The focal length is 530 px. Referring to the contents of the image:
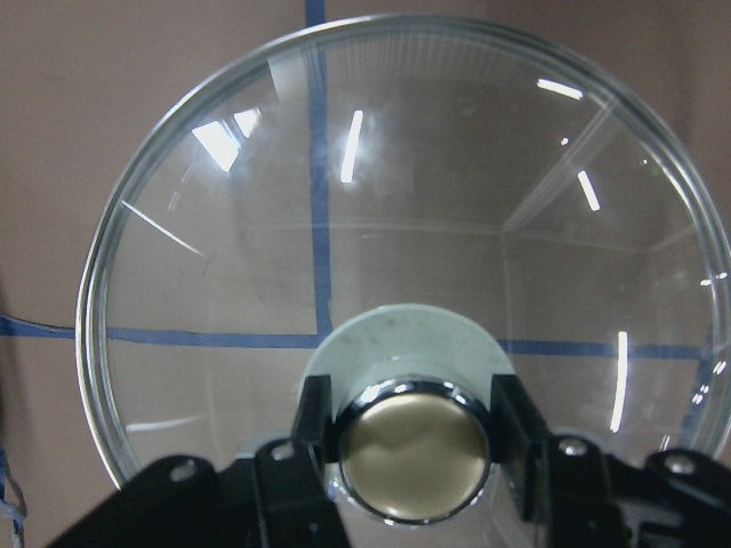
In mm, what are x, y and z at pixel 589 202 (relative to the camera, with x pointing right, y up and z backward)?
(118, 38, -294)

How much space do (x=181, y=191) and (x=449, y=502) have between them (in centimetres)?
22.9

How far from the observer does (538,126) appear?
28.2cm

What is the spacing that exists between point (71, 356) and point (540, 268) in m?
0.30

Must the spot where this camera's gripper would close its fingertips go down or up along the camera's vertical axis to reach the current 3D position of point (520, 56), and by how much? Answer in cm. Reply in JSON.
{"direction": "up", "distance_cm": 11.6}

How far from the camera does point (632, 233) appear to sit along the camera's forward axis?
0.983 ft

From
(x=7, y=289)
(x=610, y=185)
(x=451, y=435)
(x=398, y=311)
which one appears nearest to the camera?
(x=451, y=435)

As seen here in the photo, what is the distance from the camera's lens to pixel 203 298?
0.32 meters

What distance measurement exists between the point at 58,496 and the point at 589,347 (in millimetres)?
378

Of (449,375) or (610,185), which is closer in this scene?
(449,375)

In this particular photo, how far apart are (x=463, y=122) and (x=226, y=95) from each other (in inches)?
5.26

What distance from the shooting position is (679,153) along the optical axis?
193 millimetres

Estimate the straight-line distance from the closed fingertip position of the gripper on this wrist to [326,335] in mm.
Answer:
176

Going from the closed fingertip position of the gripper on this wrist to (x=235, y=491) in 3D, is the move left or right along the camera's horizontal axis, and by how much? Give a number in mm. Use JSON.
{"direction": "left", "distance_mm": 39}

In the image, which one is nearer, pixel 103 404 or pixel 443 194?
pixel 103 404

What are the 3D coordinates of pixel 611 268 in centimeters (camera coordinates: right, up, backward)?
(13.6, 0.2, -30.7)

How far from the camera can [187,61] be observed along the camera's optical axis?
275 mm

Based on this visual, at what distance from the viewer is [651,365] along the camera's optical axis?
329mm

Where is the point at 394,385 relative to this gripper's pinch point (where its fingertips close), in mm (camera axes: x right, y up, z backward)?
(-6, 9, 17)

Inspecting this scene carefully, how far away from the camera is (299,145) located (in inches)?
11.37

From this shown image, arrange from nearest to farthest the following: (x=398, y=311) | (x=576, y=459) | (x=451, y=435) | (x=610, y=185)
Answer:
1. (x=576, y=459)
2. (x=451, y=435)
3. (x=398, y=311)
4. (x=610, y=185)

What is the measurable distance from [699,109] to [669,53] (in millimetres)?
33

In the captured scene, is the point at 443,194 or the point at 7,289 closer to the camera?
the point at 443,194

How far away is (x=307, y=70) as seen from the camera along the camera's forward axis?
272 millimetres

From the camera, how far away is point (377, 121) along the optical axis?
0.929 ft

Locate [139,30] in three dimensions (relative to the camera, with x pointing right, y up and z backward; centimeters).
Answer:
(-12.0, 12.3, -27.1)

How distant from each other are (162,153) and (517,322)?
21.9cm
